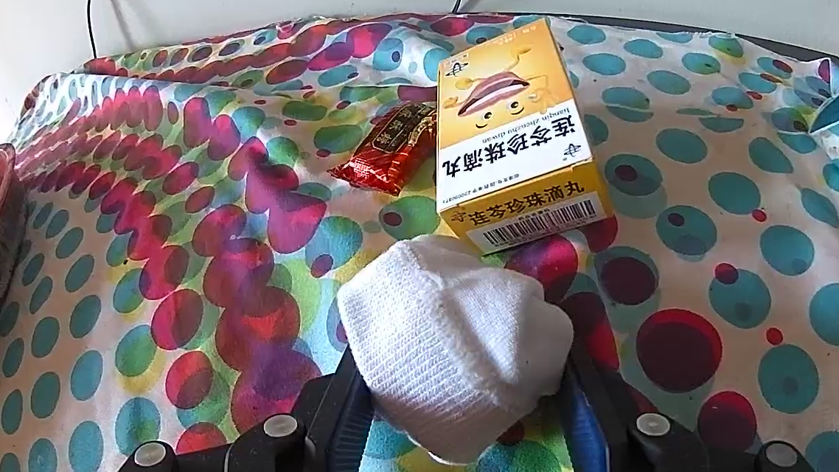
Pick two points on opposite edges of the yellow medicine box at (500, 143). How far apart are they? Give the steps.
Real size ≈ 5.0 cm
Edges: (437, 165), (581, 116)
Size in pixels = √((581 − 437)² + (165 − 116)²) = 152 px
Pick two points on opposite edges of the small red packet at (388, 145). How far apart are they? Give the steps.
Real size ≈ 2.5 cm
Edges: (371, 129), (415, 170)
Size in pixels = √((415 − 371)² + (170 − 129)²) = 60 px
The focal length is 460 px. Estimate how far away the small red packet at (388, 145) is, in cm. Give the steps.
Distance = focal length × real size / size in pixels = 460 × 2.5 / 60 = 19.2 cm
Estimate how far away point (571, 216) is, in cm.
14.0
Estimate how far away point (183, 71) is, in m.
0.309
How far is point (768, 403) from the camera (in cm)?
10.8
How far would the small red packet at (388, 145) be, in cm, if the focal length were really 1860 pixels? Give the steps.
Distance = focal length × real size / size in pixels = 1860 × 2.5 / 60 = 77.5 cm
